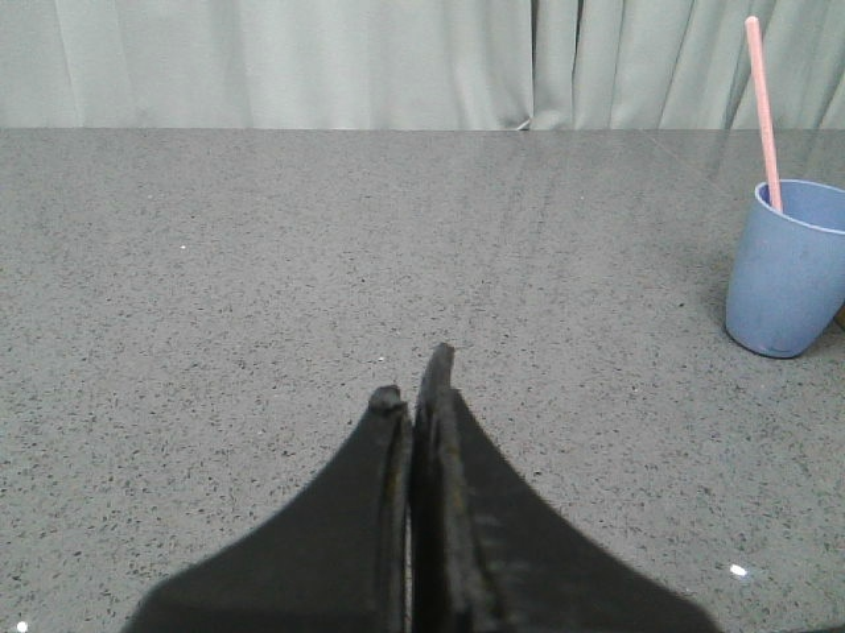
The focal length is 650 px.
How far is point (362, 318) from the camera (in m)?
0.464
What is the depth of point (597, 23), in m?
0.774
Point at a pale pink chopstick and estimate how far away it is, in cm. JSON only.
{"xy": [753, 25], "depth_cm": 41.1}
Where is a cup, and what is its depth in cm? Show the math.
Position in the image: (787, 280)
Endpoints: (785, 180), (785, 356)
Span in the image = 356 - 180 = 176 px
Actual span ≈ 12.1 cm
Distance = focal length · actual span / span in the image = 650 · 12.1 / 176 = 44.7 cm
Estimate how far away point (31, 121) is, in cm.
73.2
